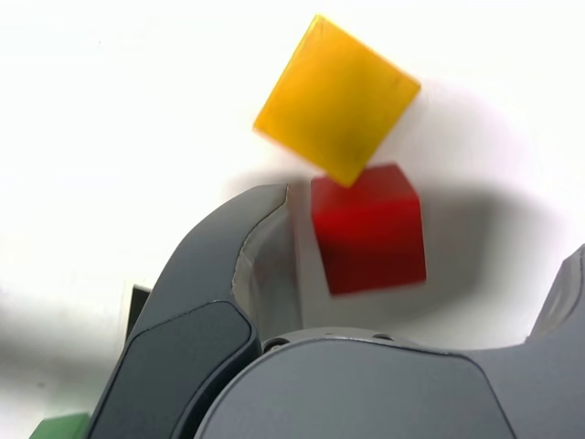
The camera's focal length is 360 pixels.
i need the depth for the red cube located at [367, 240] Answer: Approx. 13 cm.
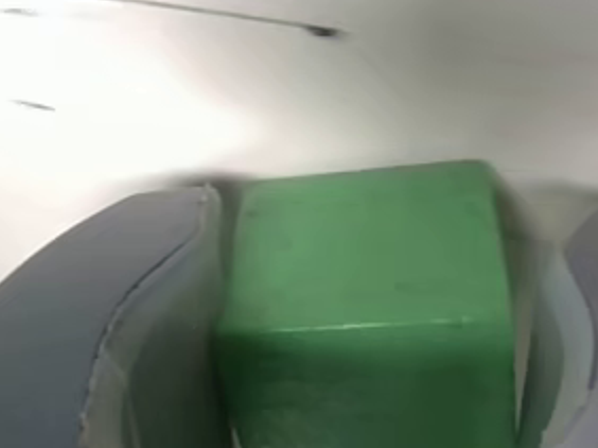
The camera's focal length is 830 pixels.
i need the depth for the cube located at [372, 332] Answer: Approx. 11 cm.
